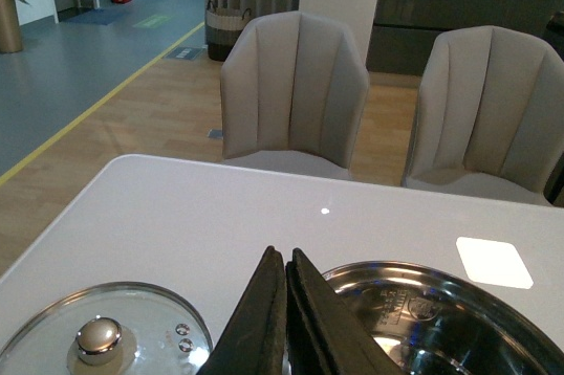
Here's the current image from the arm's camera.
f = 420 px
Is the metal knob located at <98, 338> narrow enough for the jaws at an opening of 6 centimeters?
yes

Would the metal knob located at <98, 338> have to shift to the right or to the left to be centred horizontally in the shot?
right

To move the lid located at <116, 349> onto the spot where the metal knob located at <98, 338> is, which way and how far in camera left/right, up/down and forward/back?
1.6 centimeters left, 1.4 centimeters up and 1.0 centimeters back

